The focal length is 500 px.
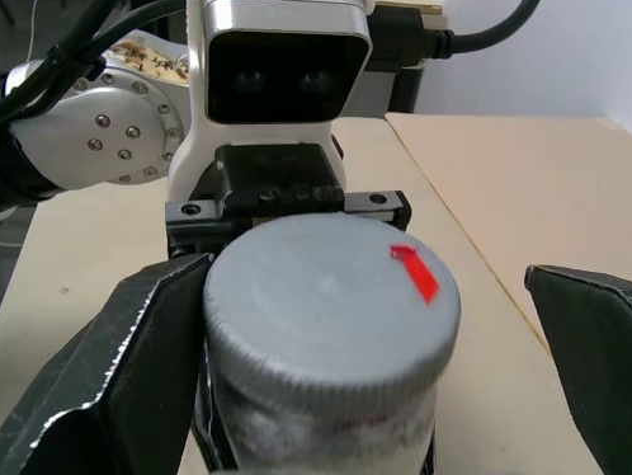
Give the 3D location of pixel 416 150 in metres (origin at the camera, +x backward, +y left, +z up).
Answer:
(-0.612, -0.124, 0.108)

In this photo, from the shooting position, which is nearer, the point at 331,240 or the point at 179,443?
the point at 179,443

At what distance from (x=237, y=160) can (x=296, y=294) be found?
7.0 centimetres

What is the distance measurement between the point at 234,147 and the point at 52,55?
6.3 cm

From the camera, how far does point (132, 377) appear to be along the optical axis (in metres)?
0.06

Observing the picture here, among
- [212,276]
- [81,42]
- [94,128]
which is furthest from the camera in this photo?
[94,128]

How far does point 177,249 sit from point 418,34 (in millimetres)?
92

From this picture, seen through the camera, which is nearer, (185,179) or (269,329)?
(269,329)

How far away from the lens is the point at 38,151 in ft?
0.70

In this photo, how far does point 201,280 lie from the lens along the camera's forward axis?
3.50 inches

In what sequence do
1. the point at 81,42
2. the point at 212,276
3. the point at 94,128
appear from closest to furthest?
the point at 212,276, the point at 81,42, the point at 94,128

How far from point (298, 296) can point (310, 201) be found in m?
0.06

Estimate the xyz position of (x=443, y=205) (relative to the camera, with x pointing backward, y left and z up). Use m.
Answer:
(-0.532, -0.137, 0.035)

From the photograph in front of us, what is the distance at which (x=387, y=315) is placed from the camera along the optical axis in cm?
8.7

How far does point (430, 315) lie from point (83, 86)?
182 mm

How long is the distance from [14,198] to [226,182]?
0.15 m

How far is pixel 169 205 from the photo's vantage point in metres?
0.14

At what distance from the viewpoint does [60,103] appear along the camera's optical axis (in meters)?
0.20

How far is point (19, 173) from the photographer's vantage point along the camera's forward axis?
22.4 cm

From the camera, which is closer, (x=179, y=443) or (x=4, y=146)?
(x=179, y=443)

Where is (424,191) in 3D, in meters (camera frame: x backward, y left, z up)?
(-0.548, -0.120, 0.051)

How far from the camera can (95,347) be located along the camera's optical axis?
0.212 ft

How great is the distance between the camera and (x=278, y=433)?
0.272ft
